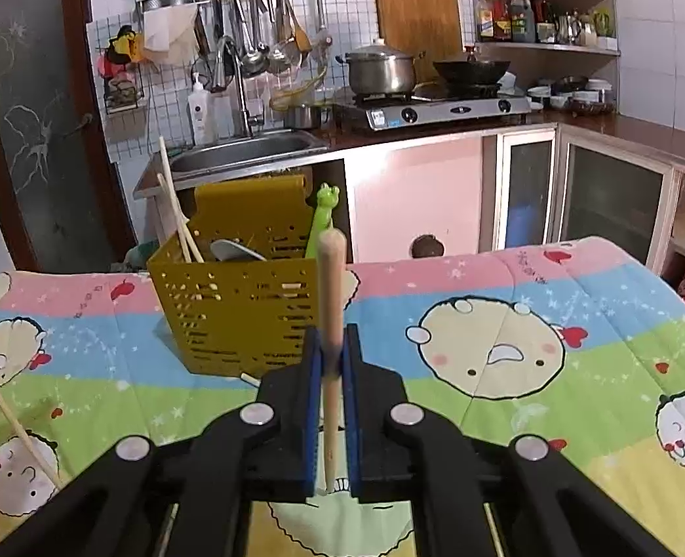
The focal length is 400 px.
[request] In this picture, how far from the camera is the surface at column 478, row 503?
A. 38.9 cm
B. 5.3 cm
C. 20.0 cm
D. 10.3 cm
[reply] B
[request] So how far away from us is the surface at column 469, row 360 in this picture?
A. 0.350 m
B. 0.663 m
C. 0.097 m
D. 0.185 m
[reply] A
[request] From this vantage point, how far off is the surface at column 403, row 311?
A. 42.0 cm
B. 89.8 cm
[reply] A
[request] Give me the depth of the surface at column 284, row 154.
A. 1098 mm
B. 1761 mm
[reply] A
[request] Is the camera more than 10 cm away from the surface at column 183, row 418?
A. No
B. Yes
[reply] B
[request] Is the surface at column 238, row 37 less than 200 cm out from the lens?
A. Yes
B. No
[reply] A
